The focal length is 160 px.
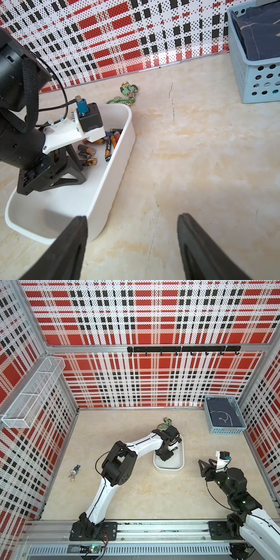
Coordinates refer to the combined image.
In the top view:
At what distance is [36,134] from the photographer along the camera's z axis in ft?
0.708

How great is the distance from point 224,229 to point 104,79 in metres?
0.613

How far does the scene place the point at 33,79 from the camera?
169 millimetres

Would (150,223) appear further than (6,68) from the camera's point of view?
Yes

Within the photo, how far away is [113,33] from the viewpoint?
1.745 ft

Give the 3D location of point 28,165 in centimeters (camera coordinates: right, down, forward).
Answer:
(-16.3, 3.4, 21.9)

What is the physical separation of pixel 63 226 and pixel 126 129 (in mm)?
186

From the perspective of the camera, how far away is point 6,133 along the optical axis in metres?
0.184

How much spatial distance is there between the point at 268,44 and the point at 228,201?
0.821 ft

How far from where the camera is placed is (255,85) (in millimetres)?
286

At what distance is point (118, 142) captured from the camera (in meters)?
0.255

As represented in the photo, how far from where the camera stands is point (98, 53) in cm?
58.8

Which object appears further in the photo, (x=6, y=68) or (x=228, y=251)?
(x=228, y=251)

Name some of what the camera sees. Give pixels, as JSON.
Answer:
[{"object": "storage box", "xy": [118, 157]}]

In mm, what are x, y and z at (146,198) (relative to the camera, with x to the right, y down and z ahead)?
(9, 86, 250)

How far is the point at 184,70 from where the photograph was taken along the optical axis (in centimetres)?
47.0

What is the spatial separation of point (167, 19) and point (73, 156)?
1.538 ft

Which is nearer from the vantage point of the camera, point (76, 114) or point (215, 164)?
point (76, 114)
